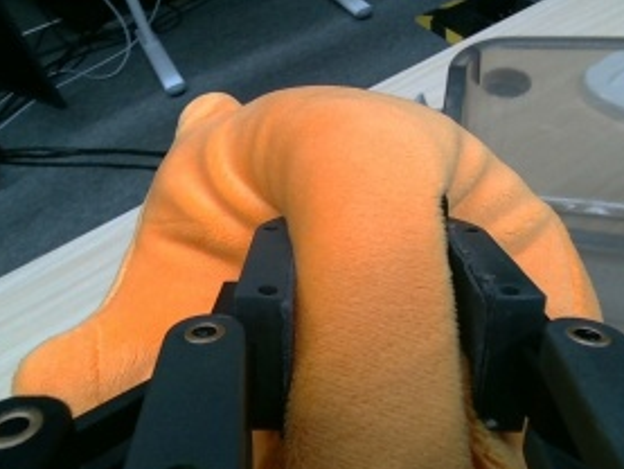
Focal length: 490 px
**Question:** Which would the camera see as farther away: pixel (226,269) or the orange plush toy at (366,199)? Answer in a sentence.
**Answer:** Of pixel (226,269) and the orange plush toy at (366,199), the one farther from the camera is pixel (226,269).

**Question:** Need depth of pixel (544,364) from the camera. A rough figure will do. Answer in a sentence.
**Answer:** Pixel (544,364) is at a depth of 70 mm.

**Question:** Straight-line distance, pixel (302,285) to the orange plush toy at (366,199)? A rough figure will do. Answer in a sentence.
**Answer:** The Euclidean distance from pixel (302,285) to the orange plush toy at (366,199) measures 20 mm.

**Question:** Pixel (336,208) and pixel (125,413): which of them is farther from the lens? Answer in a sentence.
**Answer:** Seen from the camera, of pixel (336,208) and pixel (125,413) the further one is pixel (336,208).

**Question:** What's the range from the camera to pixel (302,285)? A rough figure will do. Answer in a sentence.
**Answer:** From the viewpoint of this photo, pixel (302,285) is 86 mm away.

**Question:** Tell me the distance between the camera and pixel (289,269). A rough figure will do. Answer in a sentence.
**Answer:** The range from the camera to pixel (289,269) is 85 mm.

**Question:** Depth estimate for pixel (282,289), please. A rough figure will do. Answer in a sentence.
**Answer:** The camera's distance to pixel (282,289) comes out to 78 mm.

